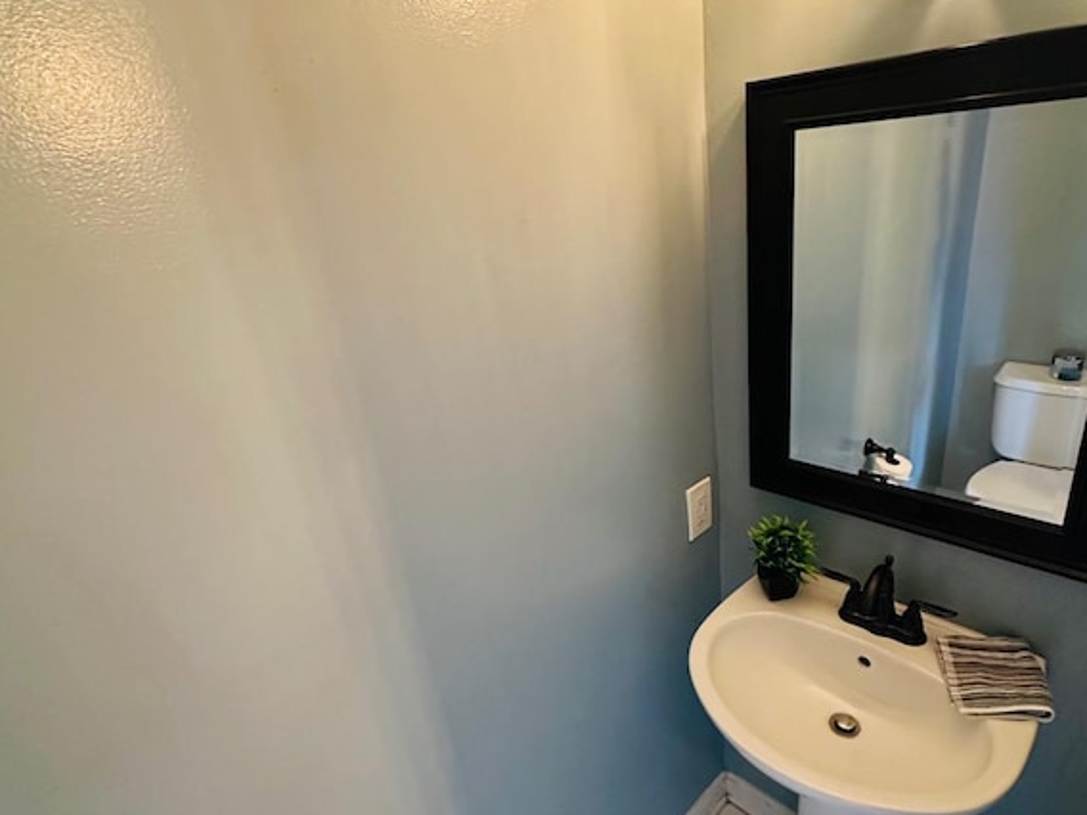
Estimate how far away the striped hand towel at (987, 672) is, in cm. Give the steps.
Endpoints: (942, 677), (1048, 677)
True size ≈ 18.4 cm
Size in the image = 1048 - 942 = 106 px
Focal length ≈ 620 px
Depth = focal length * true size / size in the image = 620 * 18.4 / 106 = 107.6 cm
